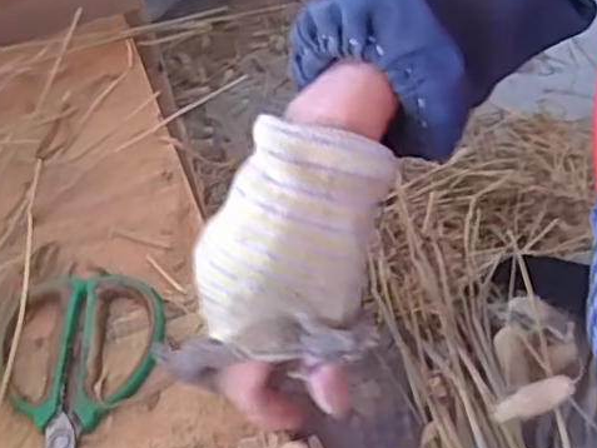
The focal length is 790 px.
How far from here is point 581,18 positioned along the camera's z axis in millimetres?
423

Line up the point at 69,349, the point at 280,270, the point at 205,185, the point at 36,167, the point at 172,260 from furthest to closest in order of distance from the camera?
the point at 205,185 → the point at 36,167 → the point at 172,260 → the point at 69,349 → the point at 280,270

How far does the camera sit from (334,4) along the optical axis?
0.353 m

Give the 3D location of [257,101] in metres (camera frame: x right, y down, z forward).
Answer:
(-0.071, -0.205, 1.324)

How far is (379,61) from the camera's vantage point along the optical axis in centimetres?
35.3

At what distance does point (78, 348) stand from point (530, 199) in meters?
0.749

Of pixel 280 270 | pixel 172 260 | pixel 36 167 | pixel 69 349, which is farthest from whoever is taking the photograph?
pixel 36 167

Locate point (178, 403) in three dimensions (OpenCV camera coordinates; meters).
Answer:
(-0.059, 0.088, 0.384)

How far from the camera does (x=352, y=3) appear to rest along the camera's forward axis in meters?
0.342

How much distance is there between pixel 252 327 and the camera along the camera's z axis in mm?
327

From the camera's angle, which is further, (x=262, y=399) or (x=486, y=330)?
(x=486, y=330)

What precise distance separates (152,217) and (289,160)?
161 millimetres

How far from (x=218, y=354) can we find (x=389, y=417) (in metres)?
0.125

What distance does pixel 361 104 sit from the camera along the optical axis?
35.1 cm

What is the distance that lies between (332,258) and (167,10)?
127.8 centimetres

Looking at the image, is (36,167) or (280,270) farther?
(36,167)

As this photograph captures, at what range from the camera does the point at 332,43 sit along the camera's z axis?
0.366 meters

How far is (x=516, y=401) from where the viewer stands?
32.8 cm

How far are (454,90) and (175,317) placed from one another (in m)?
0.186

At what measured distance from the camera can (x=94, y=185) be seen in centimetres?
49.0

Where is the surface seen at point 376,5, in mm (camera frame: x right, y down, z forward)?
(33, -94, 341)

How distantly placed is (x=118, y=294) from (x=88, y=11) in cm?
32.4

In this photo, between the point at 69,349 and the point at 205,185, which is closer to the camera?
the point at 69,349
